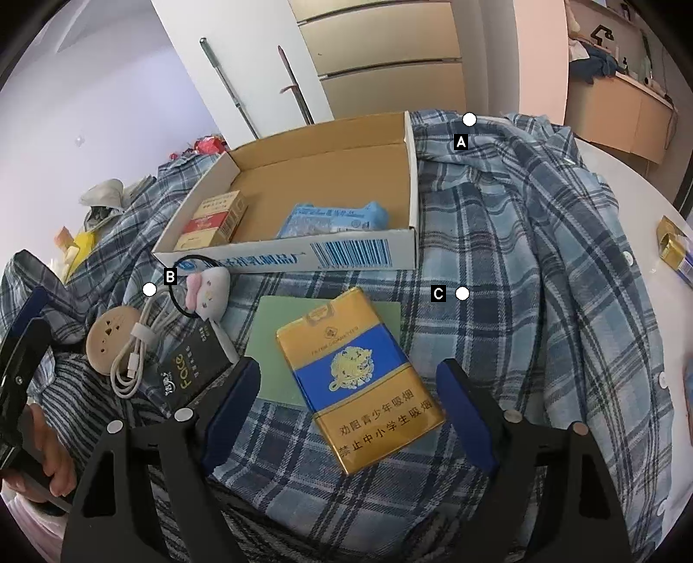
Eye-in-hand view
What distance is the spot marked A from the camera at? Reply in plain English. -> 21.6 centimetres, roughly.
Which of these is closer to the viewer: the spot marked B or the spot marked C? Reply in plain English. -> That's the spot marked C.
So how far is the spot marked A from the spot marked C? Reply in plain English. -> Roughly 19.3 centimetres.
